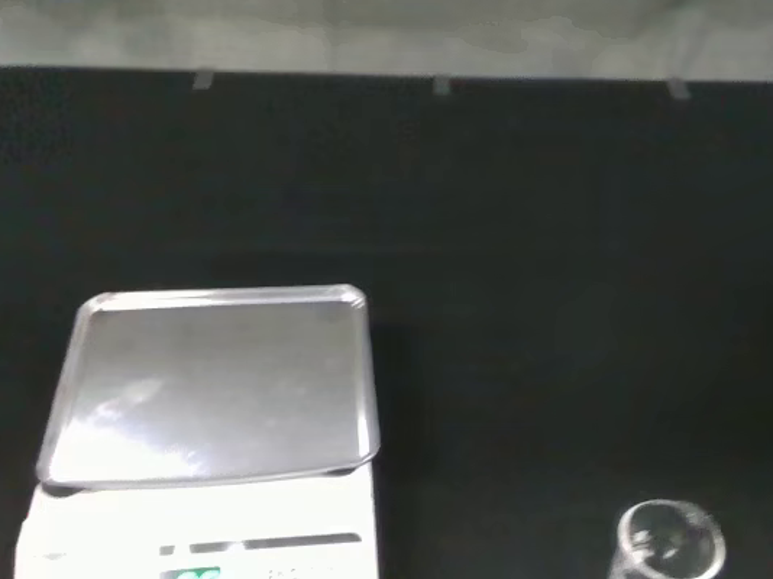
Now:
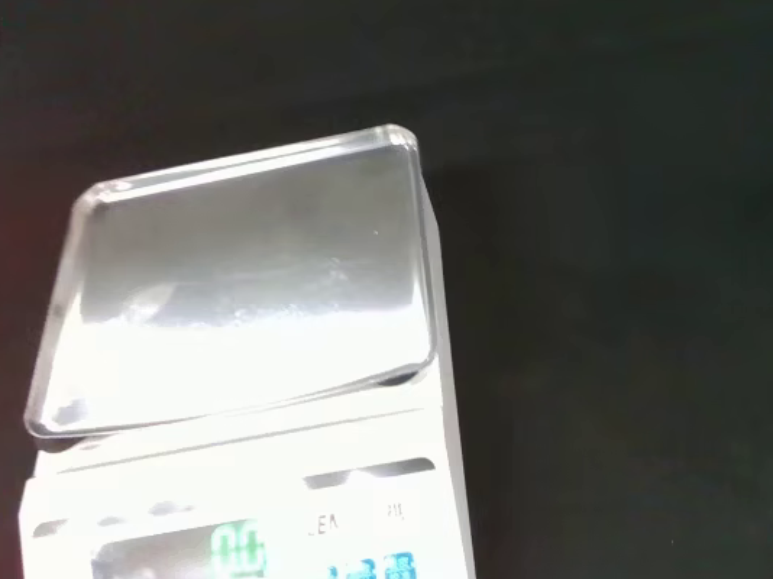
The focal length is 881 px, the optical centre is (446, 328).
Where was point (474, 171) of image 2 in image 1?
[390, 329]
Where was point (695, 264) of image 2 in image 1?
[552, 420]
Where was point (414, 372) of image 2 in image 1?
[354, 468]
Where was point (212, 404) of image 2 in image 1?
[192, 475]
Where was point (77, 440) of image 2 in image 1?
[77, 490]
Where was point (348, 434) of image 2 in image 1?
[297, 509]
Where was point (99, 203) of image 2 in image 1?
[99, 310]
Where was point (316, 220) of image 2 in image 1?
[281, 347]
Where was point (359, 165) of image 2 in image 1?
[318, 311]
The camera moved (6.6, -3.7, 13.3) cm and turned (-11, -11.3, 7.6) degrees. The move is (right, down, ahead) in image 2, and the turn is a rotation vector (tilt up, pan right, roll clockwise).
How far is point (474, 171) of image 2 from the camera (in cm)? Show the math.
Same point in image 1: (390, 329)
Lens distortion: small
Corrected for the turn = (390, 329) rotated by (11, 11.3, -7.6) degrees = (554, 153)
Parallax in x = 554 − 474 = 80 px
Pixels from centre = 554 − 446 = 108 px
Depth = (focal length × move right − pixels from centre × move ahead) / parallax = (881 × 6.6 − 108 × 13.3) / 80 = (5814.6 − 1436.4) / 80 = 4378.2 / 80 = 54.7 cm
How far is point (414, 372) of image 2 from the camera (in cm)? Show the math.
Same point in image 1: (354, 468)
Lens distortion: small
Corrected for the turn = (354, 468) rotated by (11, 11.3, -7.6) degrees = (536, 297)
Parallax in x = 536 − 414 = 122 px
Pixels from centre = 536 − 446 = 90 px
Depth = (focal length × move right − pixels from centre × move ahead) / parallax = (881 × 6.6 − 90 × 13.3) / 122 = (5814.6 − 1197) / 122 = 4617.6 / 122 = 37.8 cm
